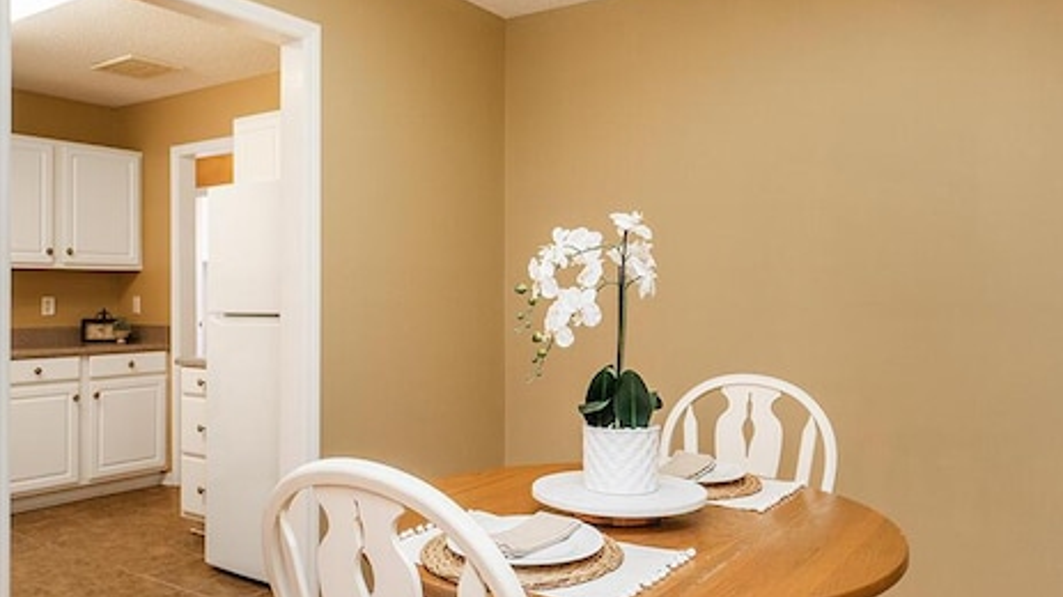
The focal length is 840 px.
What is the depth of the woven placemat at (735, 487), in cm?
185.0
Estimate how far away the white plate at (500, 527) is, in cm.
133.6
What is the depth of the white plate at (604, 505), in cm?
162.2
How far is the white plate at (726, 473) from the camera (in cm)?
190.6
